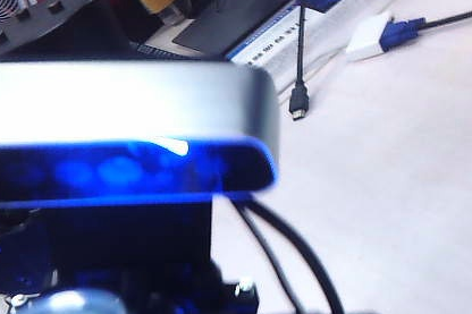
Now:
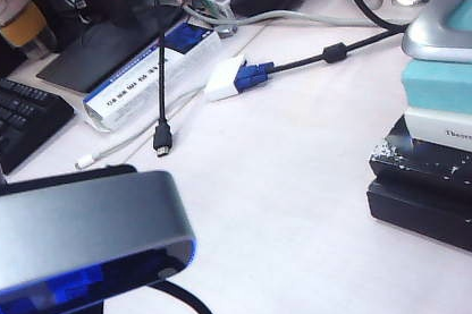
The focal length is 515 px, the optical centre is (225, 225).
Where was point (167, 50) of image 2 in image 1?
[306, 9]
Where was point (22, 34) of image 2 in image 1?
[159, 0]
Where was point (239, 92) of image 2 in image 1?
[385, 51]
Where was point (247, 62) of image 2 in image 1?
[395, 19]
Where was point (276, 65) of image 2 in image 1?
[428, 20]
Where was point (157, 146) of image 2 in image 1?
[292, 110]
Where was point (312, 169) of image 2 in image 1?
[469, 134]
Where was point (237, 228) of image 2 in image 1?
[379, 195]
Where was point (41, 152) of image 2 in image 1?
hidden
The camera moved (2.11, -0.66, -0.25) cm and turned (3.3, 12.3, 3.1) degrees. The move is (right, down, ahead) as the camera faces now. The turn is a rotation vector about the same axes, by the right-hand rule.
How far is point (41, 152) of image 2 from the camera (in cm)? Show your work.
Match in image 1: hidden, so can't triangulate
Estimated depth ≈ 72.3 cm
